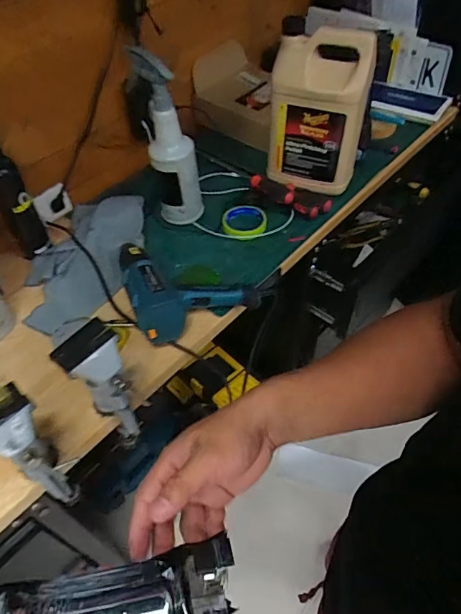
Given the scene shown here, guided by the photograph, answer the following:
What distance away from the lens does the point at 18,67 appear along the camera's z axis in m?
0.799

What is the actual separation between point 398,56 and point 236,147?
0.462 m

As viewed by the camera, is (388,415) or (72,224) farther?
(72,224)

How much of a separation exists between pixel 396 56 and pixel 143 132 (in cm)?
64.2

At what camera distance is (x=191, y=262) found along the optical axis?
810 mm

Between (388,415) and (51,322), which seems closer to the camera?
(388,415)

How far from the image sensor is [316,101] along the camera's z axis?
782 mm

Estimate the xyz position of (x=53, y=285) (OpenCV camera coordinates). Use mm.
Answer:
(-320, -38, 783)

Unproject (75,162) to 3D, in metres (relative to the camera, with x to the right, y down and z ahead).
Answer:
(-0.349, -0.323, 0.987)

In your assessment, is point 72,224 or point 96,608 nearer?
point 96,608

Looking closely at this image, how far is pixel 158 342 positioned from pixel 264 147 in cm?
58.6

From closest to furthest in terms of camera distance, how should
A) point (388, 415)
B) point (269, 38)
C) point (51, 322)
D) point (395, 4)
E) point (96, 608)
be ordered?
point (96, 608)
point (388, 415)
point (51, 322)
point (395, 4)
point (269, 38)

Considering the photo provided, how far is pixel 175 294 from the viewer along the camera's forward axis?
0.679 meters

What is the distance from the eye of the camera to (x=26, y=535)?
23.77 inches

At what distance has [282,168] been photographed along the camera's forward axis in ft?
3.014

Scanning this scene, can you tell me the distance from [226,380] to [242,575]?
52.2 cm

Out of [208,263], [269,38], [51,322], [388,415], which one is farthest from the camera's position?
[269,38]

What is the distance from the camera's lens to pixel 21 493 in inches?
21.67

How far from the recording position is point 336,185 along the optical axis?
2.985 feet

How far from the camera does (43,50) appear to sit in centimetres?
78.9

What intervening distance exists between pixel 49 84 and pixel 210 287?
51.6 centimetres

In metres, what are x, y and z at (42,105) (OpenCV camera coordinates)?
(-0.370, -0.395, 0.866)

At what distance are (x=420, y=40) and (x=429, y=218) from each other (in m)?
0.418
